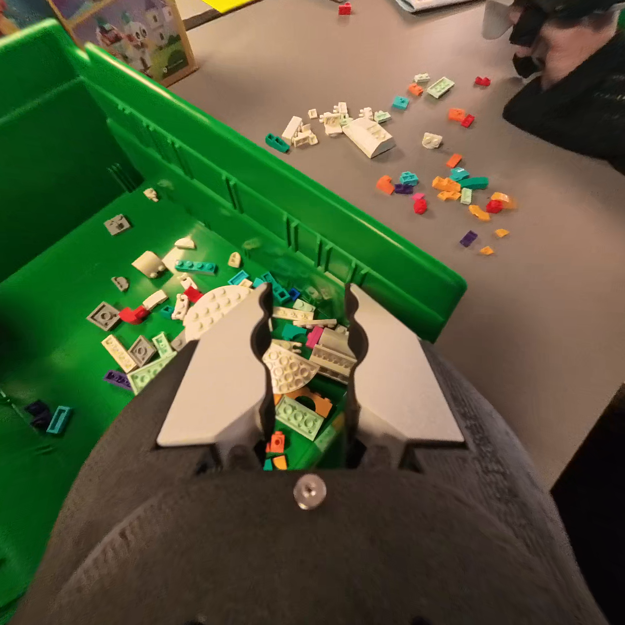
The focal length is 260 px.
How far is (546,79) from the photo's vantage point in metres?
0.279

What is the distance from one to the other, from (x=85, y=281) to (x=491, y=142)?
0.409m

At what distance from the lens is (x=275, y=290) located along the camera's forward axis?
0.688 feet

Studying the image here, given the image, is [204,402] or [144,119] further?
[144,119]

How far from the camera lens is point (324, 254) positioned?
146mm

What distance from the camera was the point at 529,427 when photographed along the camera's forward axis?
0.184 meters

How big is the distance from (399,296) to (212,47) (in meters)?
0.404

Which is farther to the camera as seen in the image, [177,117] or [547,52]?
[547,52]

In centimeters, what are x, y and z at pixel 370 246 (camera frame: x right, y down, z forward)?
(2.6, -3.0, 11.9)

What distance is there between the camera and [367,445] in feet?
0.246

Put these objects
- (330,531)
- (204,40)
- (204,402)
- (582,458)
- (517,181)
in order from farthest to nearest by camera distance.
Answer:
1. (204,40)
2. (517,181)
3. (582,458)
4. (204,402)
5. (330,531)

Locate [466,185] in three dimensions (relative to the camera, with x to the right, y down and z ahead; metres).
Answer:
(0.148, -0.122, 0.252)

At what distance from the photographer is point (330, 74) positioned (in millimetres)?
310

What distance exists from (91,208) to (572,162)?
18.43 inches

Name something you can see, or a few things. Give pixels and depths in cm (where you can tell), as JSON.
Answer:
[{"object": "white half-round plate", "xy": [216, 311]}, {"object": "white quarter-round plate", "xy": [287, 368], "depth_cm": 17.9}, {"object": "green bin", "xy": [304, 209], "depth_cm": 13.0}]

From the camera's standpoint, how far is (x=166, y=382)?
0.077 m

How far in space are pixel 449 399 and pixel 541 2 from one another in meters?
0.358

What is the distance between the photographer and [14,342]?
190 millimetres
